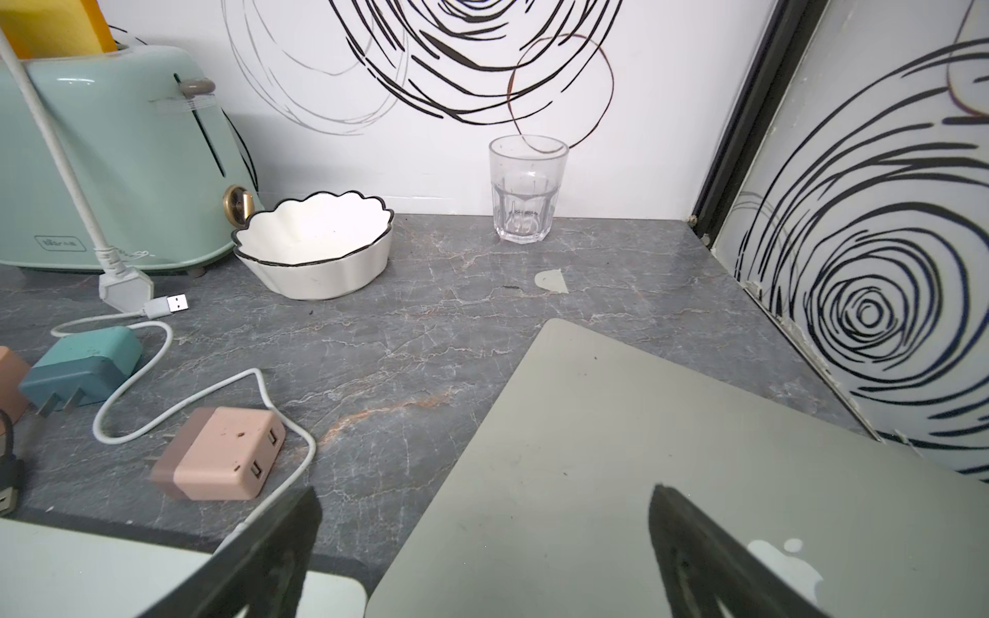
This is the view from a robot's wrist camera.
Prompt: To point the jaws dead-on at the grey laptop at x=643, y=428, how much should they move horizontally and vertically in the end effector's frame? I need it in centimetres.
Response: 9.4 right and 6.7 down

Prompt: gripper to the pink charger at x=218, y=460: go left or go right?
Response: left

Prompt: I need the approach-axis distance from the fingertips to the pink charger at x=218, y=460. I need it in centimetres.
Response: 6.3

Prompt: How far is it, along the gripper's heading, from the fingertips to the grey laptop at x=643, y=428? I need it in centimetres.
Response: 9.5

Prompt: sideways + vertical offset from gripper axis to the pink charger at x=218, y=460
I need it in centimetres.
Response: 13.9 left and 5.8 down

